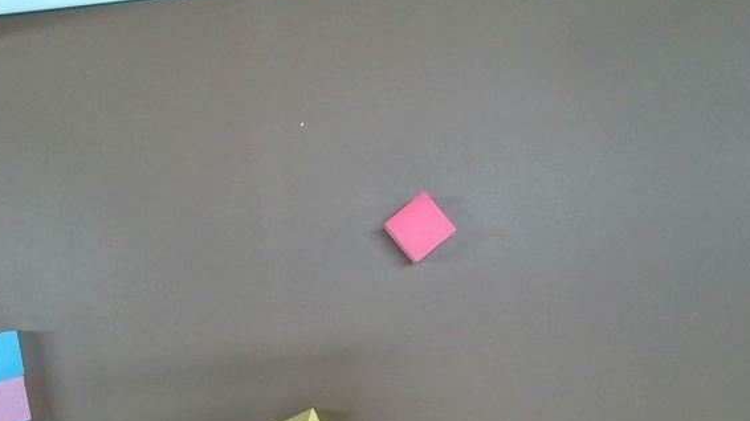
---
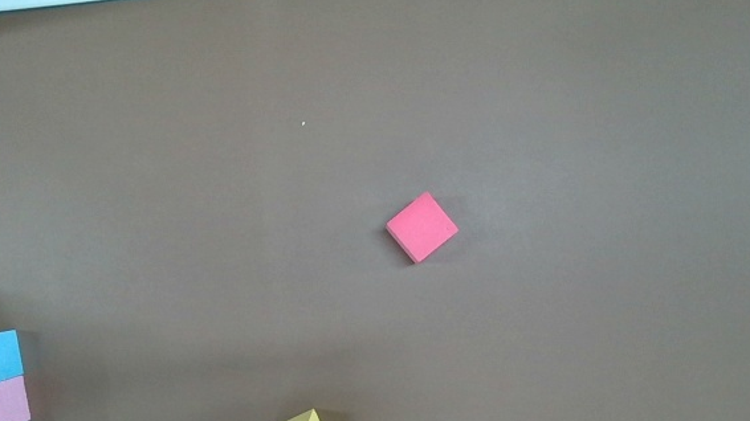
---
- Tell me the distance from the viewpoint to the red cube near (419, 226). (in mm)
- 587 mm
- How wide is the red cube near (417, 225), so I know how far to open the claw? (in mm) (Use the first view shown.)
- 64 mm
